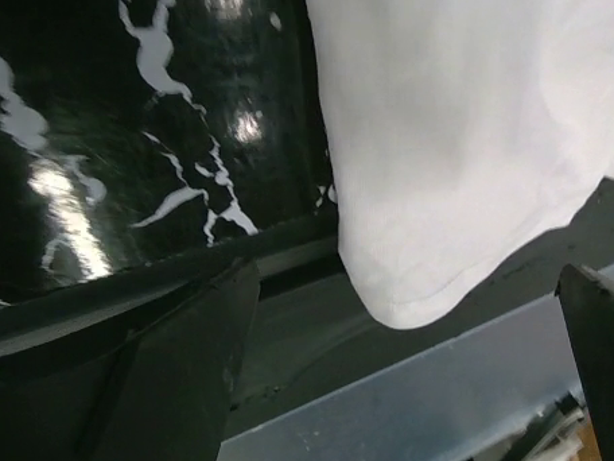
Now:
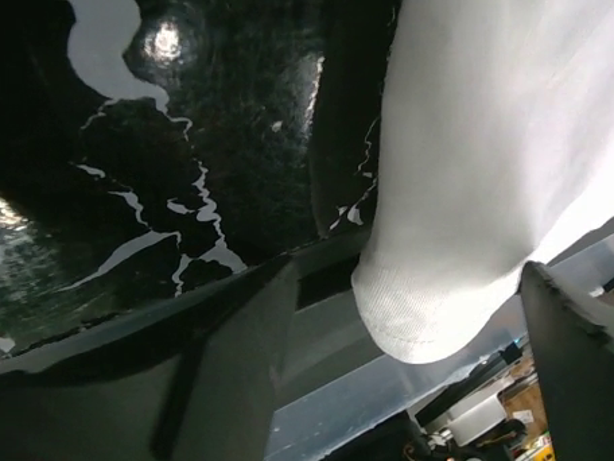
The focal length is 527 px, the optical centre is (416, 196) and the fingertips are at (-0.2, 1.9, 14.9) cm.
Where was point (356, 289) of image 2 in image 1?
[342, 257]
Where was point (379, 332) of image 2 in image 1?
[365, 296]
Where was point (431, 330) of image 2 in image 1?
[403, 286]
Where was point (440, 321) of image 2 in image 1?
[408, 272]
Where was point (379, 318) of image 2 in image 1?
[359, 279]
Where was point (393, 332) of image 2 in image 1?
[374, 293]
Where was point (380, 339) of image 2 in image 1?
[369, 304]
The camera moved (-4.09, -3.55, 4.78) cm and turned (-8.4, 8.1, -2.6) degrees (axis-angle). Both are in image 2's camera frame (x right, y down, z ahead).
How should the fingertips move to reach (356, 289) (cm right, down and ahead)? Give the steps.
Same point in image 1: (342, 257)
Lens distortion: small
With the camera's turn undone = (342, 257) rotated by (8.4, -8.1, 2.6) degrees = (264, 175)
Disparity in y = 175 - 289 = -114 px
Pixels from centre = 175 - 196 = -21 px
Depth = (focal length · move down - pixels from centre · move ahead) / disparity = (527 · (-3.55) - (-21) · 4.78) / (-114) = (-1870.85 - (-100.38)) / (-114) = -1770.47 / (-114) = 15.5 cm
Right of the camera = (x - centre x) · depth / focal length = (356 - 416) · 15.5 / 527 = -1.8 cm
Down from the camera = (y - centre y) · depth / focal length = (289 - 196) · 15.5 / 527 = 2.7 cm
Offset = (right, down, depth) - fingertips = (-1.8, 2.7, 15.5) - (-0.2, 1.9, 14.9) = (-1.6, 0.8, 0.6) cm
Would the fingertips close on that exact spot? yes
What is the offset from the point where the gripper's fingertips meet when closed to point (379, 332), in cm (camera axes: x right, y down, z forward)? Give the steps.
Same point in image 1: (365, 296)
Lens distortion: small
With the camera's turn undone = (365, 296) rotated by (8.4, -8.1, 2.6) degrees = (287, 215)
Disparity in y = 215 - 332 = -117 px
Pixels from centre = 215 - 196 = 19 px
Depth = (focal length · move down - pixels from centre · move ahead) / disparity = (527 · (-3.55) - 19 · 4.78) / (-117) = (-1870.85 - 90.82) / (-117) = -1961.67 / (-117) = 16.8 cm
Right of the camera = (x - centre x) · depth / focal length = (379 - 416) · 16.8 / 527 = -1.2 cm
Down from the camera = (y - centre y) · depth / focal length = (332 - 196) · 16.8 / 527 = 4.3 cm
Offset = (right, down, depth) - fingertips = (-1.2, 4.3, 16.8) - (-0.2, 1.9, 14.9) = (-1.0, 2.4, 1.9) cm
Would the fingertips close on that exact spot? no
